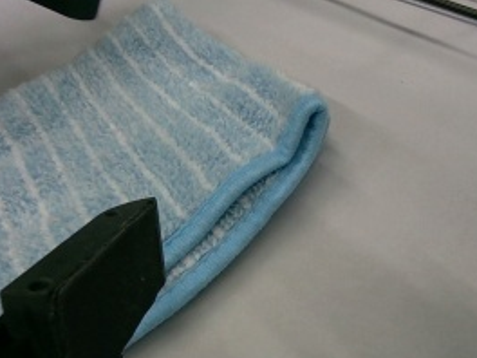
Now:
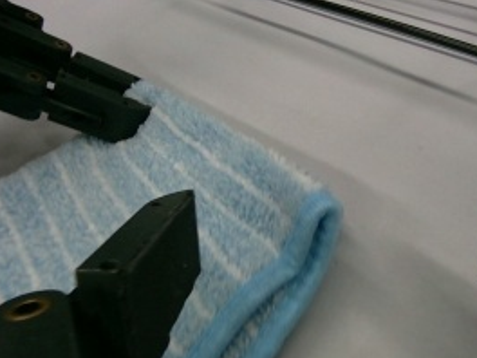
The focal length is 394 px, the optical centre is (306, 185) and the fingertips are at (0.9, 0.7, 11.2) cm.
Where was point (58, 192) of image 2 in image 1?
[79, 100]
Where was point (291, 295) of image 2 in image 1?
[280, 180]
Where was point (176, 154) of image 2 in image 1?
[190, 74]
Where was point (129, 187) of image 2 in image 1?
[147, 97]
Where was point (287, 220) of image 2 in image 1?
[283, 119]
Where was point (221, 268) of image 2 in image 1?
[225, 155]
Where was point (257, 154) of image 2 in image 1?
[262, 70]
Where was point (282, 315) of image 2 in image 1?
[272, 194]
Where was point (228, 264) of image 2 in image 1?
[231, 153]
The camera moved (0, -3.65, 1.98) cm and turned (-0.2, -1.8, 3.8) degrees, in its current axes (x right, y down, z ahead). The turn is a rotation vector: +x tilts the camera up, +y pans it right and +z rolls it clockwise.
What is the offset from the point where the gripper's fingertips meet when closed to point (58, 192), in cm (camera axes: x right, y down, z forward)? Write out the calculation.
Match in image 1: (79, 100)
Lens distortion: small
Corrected for the turn = (79, 100) rotated by (0.2, 1.8, -3.8) degrees = (90, 115)
Shift in y = 115 - 192 = -77 px
Pixels from centre = 115 - 185 = -70 px
Depth = (focal length * move down - pixels from centre * move ahead) / shift = (394 * (-3.65) - (-70) * 1.98) / (-77) = (-1438.1 - (-138.6)) / (-77) = -1299.5 / (-77) = 16.9 cm
Right of the camera = (x - centre x) * depth / focal length = (58 - 306) * 16.9 / 394 = -10.6 cm
Down from the camera = (y - centre y) * depth / focal length = (192 - 185) * 16.9 / 394 = 0.3 cm
From the fingertips = (right, down, depth) - fingertips = (-10.6, 0.3, 16.9) - (0.9, 0.7, 11.2) = (-11.5, -0.4, 5.7) cm
Would the fingertips close on that exact spot? no
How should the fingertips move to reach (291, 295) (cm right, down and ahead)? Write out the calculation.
Match in image 1: (280, 180)
Lens distortion: small
Corrected for the turn = (280, 180) rotated by (0.2, 1.8, -3.8) degrees = (292, 180)
Shift in y = 180 - 295 = -115 px
Pixels from centre = 180 - 185 = -5 px
Depth = (focal length * move down - pixels from centre * move ahead) / shift = (394 * (-3.65) - (-5) * 1.98) / (-115) = (-1438.1 - (-9.9)) / (-115) = -1428.2 / (-115) = 12.4 cm
Right of the camera = (x - centre x) * depth / focal length = (291 - 306) * 12.4 / 394 = -0.5 cm
Down from the camera = (y - centre y) * depth / focal length = (295 - 185) * 12.4 / 394 = 3.5 cm
From the fingertips = (right, down, depth) - fingertips = (-0.5, 3.5, 12.4) - (0.9, 0.7, 11.2) = (-1.4, 2.8, 1.2) cm
Would the fingertips close on that exact spot? no
